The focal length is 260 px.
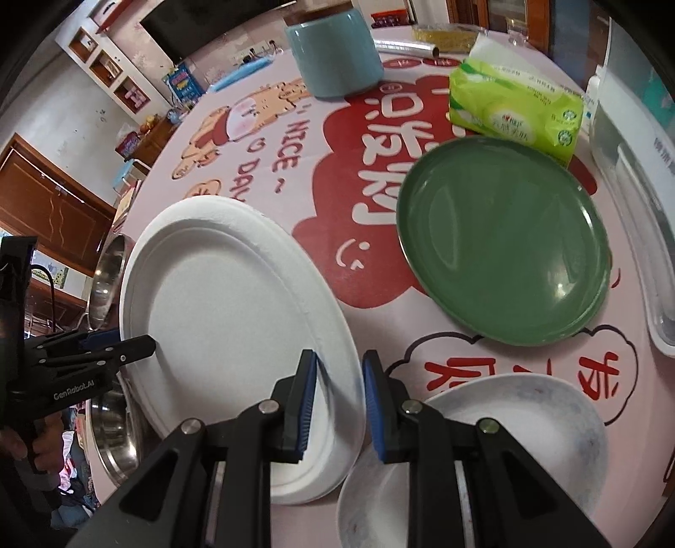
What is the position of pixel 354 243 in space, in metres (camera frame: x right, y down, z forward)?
(0.012, -0.037, 0.196)

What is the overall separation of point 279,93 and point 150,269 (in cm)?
36.3

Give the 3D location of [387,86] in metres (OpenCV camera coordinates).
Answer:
(0.064, -0.272, 0.260)

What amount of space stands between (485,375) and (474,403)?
0.087ft

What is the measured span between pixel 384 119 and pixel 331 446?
0.301 m

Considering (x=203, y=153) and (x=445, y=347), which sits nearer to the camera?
(x=445, y=347)

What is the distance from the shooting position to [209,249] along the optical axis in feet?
0.470

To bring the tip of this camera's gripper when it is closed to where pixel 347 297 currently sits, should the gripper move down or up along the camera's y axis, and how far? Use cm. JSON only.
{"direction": "up", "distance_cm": 3.1}

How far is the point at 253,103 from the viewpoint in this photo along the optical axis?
0.350 meters

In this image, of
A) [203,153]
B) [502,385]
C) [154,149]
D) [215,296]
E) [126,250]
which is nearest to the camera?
[502,385]

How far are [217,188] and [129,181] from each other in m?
2.219

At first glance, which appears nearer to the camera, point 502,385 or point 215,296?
point 502,385

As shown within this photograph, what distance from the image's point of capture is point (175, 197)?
317 millimetres

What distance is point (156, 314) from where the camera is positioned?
0.561 ft

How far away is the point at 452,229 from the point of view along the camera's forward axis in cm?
16.9

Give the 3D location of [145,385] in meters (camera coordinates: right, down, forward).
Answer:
(-0.175, 0.086, 0.173)

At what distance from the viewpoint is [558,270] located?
135 millimetres

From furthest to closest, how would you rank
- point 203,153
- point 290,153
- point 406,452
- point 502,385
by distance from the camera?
point 203,153 → point 290,153 → point 502,385 → point 406,452

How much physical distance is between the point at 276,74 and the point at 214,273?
1.636 feet

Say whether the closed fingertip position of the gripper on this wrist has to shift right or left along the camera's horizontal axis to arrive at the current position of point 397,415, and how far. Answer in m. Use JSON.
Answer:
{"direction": "right", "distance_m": 0.018}

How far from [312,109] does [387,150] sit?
0.149 m

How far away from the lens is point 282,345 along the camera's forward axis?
13.7 cm

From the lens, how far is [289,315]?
0.133 meters

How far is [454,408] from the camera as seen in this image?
12.2 centimetres

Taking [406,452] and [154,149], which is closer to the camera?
[406,452]

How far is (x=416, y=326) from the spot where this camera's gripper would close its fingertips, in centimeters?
6.2

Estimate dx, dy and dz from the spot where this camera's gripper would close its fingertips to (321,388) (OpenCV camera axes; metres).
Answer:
(-0.009, 0.012, -0.009)
